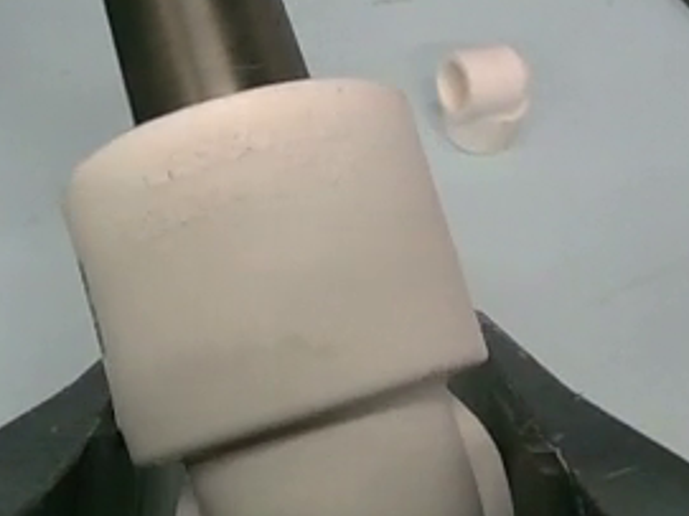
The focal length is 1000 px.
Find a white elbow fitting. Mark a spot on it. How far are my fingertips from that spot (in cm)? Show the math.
Where the fingertips would meet: pixel (318, 329), depth ≈ 14.9 cm
White elbow fitting: pixel (260, 237), depth ≈ 9.6 cm
Ahead = object depth − fingertip depth = 9.6 − 14.9 = -5.3 cm
Right of the fingertips ≈ -0.5 cm
Down from the fingertips ≈ -1.5 cm
Distance = √(ahead² + right² + down²) = √((-5.3)² + (-0.5)² + (-1.5)²) = 5.5 cm
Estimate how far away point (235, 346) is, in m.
0.094
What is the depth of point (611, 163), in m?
0.530
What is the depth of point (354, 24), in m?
0.540
